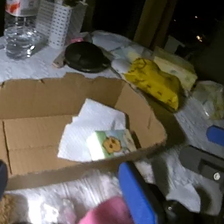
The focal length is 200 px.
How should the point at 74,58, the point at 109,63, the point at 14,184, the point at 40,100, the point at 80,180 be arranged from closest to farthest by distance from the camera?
the point at 14,184 → the point at 80,180 → the point at 40,100 → the point at 74,58 → the point at 109,63

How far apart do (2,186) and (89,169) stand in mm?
133

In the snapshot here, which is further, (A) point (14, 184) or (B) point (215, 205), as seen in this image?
(B) point (215, 205)

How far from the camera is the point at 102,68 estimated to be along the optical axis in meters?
0.47

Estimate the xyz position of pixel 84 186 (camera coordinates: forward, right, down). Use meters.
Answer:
(0.250, -0.032, 0.096)

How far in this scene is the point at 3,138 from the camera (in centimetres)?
24.2

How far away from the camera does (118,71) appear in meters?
0.48

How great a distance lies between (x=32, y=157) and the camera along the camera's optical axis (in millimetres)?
245

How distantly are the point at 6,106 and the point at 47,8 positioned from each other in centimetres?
29.1

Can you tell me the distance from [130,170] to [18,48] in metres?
0.37

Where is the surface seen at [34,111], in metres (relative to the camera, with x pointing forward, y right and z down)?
(0.284, -0.113, 0.000)

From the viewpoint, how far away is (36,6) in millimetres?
330

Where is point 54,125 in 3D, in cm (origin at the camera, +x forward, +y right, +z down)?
(29.6, -8.6, 2.1)

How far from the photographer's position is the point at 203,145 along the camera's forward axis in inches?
16.25

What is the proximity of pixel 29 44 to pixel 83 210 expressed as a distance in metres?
0.34

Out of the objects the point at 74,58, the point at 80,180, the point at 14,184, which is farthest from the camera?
the point at 74,58

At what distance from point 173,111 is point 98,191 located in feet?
0.89

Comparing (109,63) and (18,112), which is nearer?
(18,112)

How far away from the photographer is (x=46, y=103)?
0.29 metres

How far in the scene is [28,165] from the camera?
0.768ft

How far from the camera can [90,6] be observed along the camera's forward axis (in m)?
0.53

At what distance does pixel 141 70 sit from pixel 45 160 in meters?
0.28

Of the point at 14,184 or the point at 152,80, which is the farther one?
the point at 152,80
